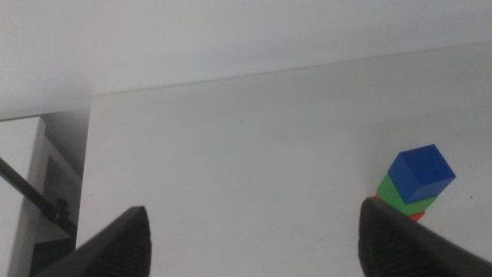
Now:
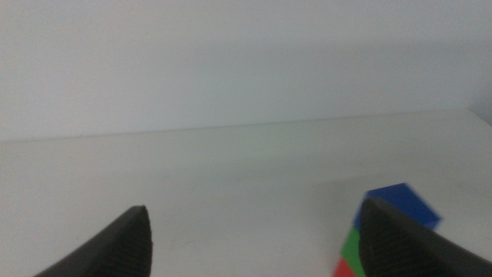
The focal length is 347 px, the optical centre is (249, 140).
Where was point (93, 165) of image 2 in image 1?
[188, 112]
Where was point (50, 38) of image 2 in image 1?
[146, 15]
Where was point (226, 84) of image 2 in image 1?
[292, 34]
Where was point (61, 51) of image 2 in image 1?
[155, 24]
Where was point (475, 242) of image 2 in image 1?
out of view
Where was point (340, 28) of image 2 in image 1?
out of view
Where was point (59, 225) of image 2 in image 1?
[173, 163]
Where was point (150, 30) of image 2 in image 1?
out of view
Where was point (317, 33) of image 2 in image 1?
out of view
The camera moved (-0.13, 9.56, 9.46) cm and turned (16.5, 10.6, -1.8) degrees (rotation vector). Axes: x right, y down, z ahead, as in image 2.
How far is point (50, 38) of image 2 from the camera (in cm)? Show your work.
Same point in image 1: (146, 15)
Lens distortion: small
Without the rotation = (146, 15) rotated by (-16.5, -10.6, 1.8) degrees = (83, 111)
Shift in y = 111 − 38 = 73 px
Pixels from centre = 111 − 140 = -29 px
Depth = (focal length × move down − pixels from centre × move ahead) / shift = (347 × 9.56 − (-29) × 9.46) / 73 = (3317.32 − (-274.34)) / 73 = 3591.66 / 73 = 49.2 cm
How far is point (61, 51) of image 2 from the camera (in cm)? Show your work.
Same point in image 1: (155, 24)
Lens distortion: small
Without the rotation = (155, 24) rotated by (-16.5, -10.6, 1.8) degrees = (91, 120)
Shift in y = 120 − 51 = 69 px
Pixels from centre = 120 − 140 = -20 px
Depth = (focal length × move down − pixels from centre × move ahead) / shift = (347 × 9.56 − (-20) × 9.46) / 69 = (3317.32 − (-189.2)) / 69 = 3506.52 / 69 = 50.8 cm
